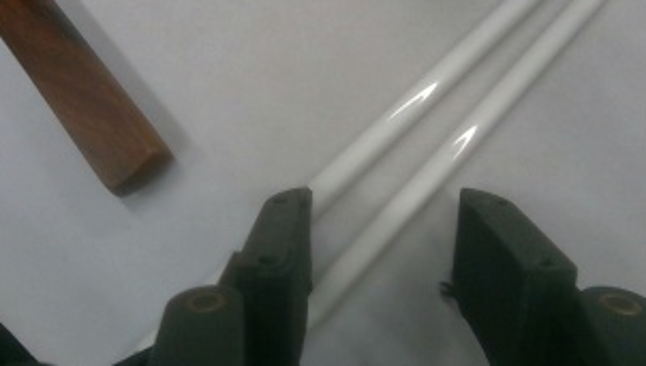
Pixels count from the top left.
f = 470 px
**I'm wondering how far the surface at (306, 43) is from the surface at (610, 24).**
about 74 mm

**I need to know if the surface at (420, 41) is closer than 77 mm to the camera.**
no

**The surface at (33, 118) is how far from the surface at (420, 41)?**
about 99 mm

